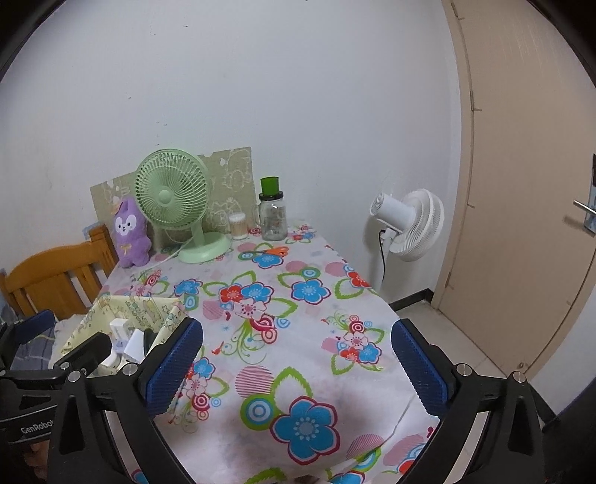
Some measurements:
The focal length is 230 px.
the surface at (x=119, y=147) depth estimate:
20.3 in
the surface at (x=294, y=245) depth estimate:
25.6 in
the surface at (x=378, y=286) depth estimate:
44.7 in
